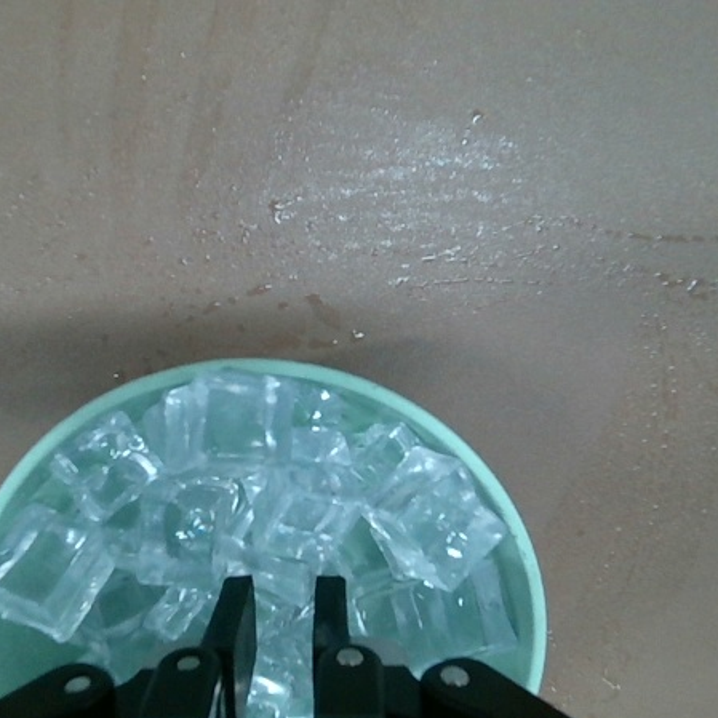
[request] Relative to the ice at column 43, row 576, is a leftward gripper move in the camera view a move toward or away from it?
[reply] Toward
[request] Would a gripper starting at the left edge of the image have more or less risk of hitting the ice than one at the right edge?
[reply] More
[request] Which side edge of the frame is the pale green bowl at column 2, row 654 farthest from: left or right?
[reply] Right
